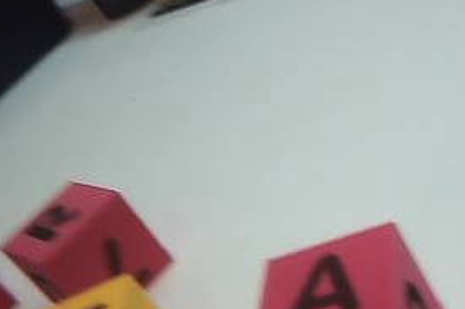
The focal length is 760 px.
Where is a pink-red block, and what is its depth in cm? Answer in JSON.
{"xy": [86, 239], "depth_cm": 36.9}
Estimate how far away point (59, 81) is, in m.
0.756
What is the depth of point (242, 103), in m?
0.526
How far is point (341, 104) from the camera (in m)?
0.461
